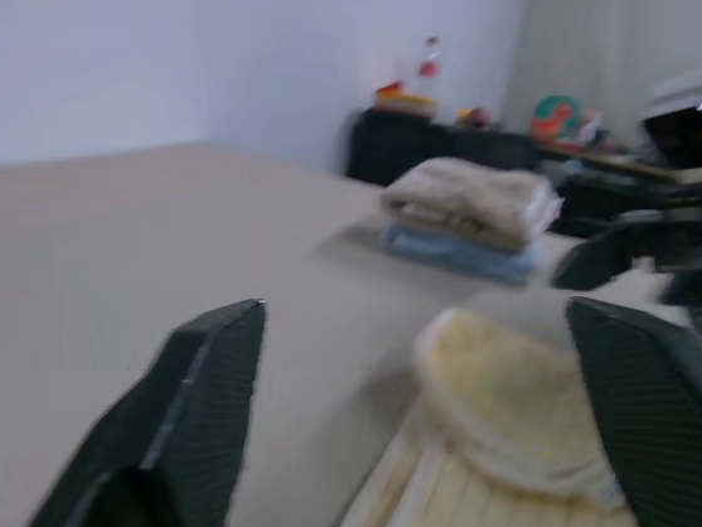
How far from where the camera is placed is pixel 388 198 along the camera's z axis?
0.506m

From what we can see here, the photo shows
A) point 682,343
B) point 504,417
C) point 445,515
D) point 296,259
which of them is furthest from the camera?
point 296,259

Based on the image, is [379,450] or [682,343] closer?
[682,343]

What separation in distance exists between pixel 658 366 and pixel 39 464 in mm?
249

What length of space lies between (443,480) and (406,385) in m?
0.084

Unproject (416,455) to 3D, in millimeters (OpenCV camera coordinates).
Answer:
(33, 97, 247)

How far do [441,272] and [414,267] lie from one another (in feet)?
0.096

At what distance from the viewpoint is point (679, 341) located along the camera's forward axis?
0.071m

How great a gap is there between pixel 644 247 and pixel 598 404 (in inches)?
8.79

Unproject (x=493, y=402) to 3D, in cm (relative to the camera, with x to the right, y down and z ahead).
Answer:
(8.2, 8.0, 28.1)

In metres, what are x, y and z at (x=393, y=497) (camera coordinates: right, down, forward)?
(0.019, 0.105, 0.220)

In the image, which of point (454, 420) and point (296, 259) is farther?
point (296, 259)

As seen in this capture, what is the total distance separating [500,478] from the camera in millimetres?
238

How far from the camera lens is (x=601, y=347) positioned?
89mm

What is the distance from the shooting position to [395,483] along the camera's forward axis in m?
0.228

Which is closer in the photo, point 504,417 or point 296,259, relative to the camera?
point 504,417

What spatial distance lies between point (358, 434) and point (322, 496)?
0.149 feet

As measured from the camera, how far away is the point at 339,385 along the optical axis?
301 mm

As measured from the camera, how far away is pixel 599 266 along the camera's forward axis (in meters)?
0.267

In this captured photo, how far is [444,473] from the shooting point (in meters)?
0.236

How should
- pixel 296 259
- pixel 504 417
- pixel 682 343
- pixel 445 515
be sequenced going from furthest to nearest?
pixel 296 259, pixel 504 417, pixel 445 515, pixel 682 343

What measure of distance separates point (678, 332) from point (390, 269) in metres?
0.421

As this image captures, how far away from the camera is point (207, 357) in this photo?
0.073 metres
